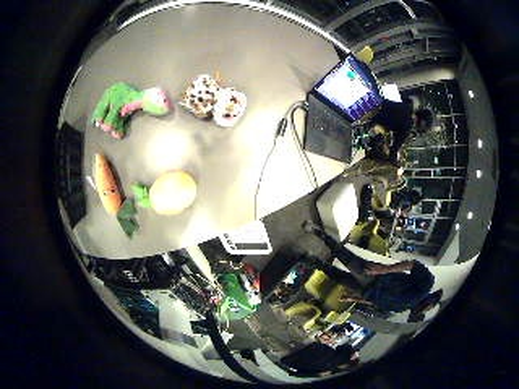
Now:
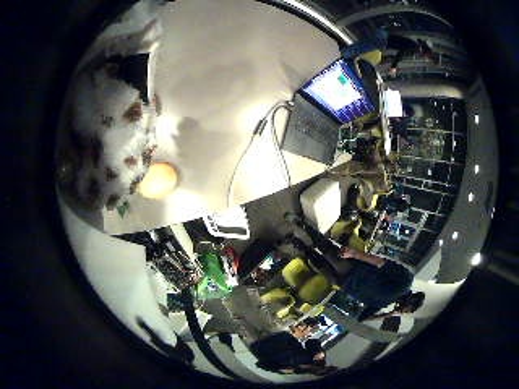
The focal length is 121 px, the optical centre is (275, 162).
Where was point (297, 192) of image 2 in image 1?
[313, 200]
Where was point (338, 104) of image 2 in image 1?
[348, 101]
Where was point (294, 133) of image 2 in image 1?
[313, 133]
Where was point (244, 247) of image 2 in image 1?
[264, 263]
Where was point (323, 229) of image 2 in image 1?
[343, 234]
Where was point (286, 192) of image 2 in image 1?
[302, 201]
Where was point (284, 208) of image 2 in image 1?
[301, 218]
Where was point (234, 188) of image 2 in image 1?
[261, 194]
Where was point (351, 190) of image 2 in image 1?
[363, 191]
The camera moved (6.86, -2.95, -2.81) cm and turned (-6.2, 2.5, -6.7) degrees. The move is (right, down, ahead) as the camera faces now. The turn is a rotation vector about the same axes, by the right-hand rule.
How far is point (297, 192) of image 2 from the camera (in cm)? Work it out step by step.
Match in image 1: (313, 200)
Lens distortion: small
With the camera's turn undone = (313, 200) rotated by (6.2, -2.5, 6.7) degrees = (303, 189)
Parallax in x = 303 − 297 = 6 px, too small to triangulate
Depth by eye ≈ 150.2 cm
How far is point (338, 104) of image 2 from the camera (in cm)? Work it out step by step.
Match in image 1: (348, 101)
Lens distortion: too large to triangulate
Depth by eye ≈ 49.3 cm
